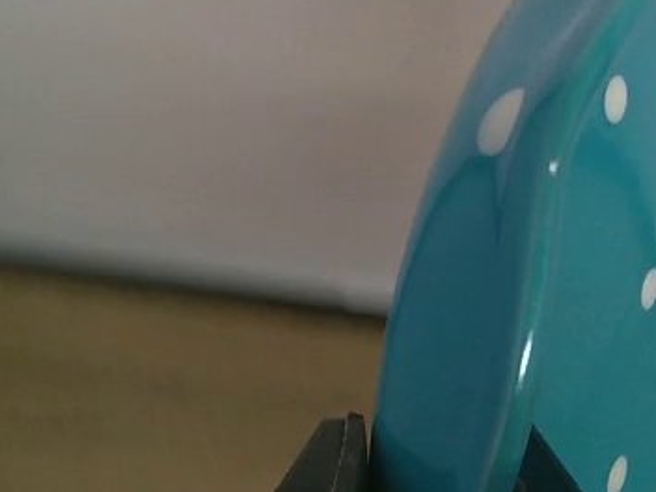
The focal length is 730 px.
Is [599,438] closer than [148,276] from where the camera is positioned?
Yes

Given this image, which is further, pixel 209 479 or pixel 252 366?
pixel 252 366

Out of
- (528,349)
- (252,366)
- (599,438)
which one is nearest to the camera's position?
(528,349)

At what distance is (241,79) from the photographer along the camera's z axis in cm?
39.0

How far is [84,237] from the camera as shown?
0.522 m

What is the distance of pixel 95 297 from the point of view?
1.611ft

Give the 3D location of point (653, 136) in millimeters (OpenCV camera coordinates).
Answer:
(58, -19, 123)

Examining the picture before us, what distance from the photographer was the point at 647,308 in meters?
0.137

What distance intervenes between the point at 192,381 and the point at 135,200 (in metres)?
0.120

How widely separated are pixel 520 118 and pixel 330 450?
0.040m

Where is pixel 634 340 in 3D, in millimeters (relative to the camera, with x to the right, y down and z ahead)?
(59, 18, 136)

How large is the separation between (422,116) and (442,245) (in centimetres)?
33.0

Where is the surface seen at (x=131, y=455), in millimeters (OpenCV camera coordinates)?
(-108, 116, 434)

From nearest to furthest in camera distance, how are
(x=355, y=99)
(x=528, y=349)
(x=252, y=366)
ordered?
1. (x=528, y=349)
2. (x=355, y=99)
3. (x=252, y=366)

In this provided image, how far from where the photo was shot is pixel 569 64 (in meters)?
0.068

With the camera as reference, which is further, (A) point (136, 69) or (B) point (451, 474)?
(A) point (136, 69)

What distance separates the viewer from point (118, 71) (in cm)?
39.8

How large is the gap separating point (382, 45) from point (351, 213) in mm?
133

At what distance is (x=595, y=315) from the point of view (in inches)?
4.83

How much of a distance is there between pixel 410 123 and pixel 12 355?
0.898 feet

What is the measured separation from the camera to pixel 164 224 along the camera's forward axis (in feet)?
1.638

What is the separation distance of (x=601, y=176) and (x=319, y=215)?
36.1cm

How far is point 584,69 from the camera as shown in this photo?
0.067m
